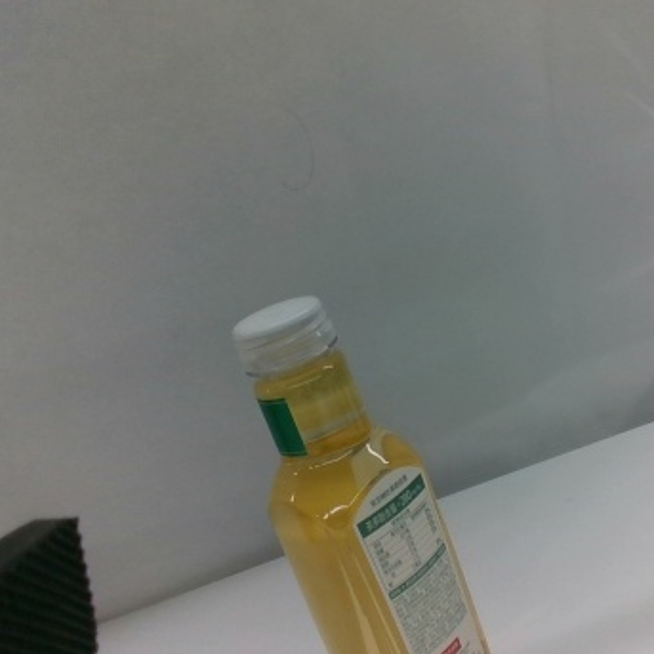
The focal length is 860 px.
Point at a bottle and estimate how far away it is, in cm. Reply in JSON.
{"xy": [363, 532], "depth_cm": 34.5}
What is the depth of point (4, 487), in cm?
56.3
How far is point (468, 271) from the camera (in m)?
0.588
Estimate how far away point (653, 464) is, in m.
0.551
